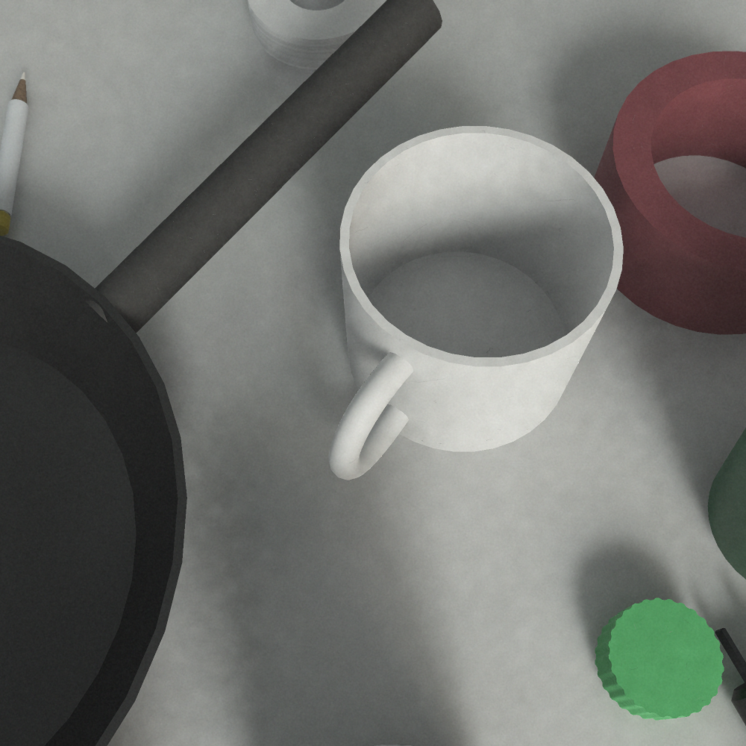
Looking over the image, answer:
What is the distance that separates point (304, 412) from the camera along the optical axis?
0.333 m

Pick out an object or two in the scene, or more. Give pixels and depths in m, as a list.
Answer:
- mug (468, 286): 0.351 m
- pen (12, 151): 0.375 m

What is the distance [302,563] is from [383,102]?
217mm

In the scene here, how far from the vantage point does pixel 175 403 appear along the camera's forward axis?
335mm

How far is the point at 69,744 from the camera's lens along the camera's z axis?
0.866 feet

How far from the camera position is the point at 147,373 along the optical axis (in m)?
0.291

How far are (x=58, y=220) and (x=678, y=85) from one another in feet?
0.872

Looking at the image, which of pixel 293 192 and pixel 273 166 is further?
pixel 293 192

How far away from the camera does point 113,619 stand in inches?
11.70

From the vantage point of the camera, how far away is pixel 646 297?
34.2 centimetres

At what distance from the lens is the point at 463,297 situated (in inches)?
13.72

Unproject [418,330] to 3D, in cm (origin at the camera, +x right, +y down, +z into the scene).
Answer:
(1.9, -1.7, 34.2)

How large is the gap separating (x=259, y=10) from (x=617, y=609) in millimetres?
304

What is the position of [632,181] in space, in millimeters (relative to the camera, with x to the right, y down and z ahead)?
(98, -72, 318)

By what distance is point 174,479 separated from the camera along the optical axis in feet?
0.906

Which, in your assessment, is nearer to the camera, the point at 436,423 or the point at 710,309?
the point at 436,423

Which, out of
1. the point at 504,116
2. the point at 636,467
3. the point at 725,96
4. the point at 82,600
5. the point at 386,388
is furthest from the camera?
the point at 504,116

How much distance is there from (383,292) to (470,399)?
0.089 m
